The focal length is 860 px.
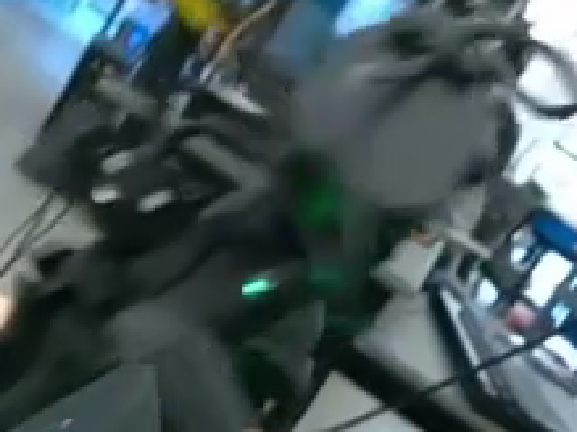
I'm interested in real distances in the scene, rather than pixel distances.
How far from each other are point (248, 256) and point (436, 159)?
0.274 feet

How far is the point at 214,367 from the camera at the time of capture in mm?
258

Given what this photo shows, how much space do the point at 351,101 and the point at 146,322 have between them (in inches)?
3.74

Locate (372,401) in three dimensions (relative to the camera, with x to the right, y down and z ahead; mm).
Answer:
(98, 217, 986)

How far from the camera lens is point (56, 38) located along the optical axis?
511.7cm

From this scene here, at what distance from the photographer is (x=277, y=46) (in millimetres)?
967

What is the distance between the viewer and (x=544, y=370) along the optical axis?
1.20 meters

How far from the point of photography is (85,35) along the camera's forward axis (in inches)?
200.65

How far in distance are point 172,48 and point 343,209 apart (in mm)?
842

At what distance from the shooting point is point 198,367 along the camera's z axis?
0.25 m

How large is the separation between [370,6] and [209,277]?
2.781 ft

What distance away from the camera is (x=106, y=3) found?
16.625 feet

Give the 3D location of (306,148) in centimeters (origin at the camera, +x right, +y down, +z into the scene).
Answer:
(0.6, -2.1, 27.6)

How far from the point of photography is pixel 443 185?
0.28 meters

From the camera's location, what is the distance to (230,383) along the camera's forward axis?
0.868ft

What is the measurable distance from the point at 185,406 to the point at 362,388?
0.76m

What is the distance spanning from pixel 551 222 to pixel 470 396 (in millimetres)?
3863

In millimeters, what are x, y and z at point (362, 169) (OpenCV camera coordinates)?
(23, -14, 272)
